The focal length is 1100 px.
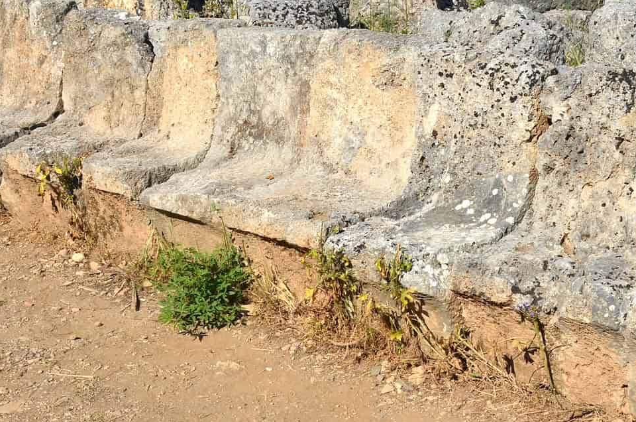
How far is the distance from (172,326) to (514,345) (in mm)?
1555

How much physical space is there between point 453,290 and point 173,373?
3.74ft

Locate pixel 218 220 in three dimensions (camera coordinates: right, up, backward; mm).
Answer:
(-415, -41, -4633)

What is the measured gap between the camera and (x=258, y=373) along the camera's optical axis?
13.4 feet

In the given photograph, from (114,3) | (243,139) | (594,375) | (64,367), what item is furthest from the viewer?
(114,3)

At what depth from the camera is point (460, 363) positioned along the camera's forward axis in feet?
12.4

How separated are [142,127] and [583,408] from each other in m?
2.95

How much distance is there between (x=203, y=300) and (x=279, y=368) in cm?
55

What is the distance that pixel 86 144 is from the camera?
5.58 meters

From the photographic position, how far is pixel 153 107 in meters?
5.60

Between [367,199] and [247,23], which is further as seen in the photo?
[247,23]

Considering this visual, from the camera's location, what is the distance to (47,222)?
569 centimetres

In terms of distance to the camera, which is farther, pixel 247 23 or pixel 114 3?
pixel 114 3

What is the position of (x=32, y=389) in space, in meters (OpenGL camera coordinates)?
(-1.06, -0.66, -4.13)

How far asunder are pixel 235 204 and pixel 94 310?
839 millimetres

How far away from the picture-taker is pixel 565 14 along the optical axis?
5.82m

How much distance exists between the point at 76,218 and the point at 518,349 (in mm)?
2664

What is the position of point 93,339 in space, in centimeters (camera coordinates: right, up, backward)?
(-91, -52, -454)

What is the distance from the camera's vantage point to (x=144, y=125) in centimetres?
561

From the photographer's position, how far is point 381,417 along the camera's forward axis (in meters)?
3.67

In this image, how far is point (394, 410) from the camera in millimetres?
3697

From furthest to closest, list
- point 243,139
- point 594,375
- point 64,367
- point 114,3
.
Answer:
point 114,3
point 243,139
point 64,367
point 594,375

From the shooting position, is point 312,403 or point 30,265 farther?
point 30,265
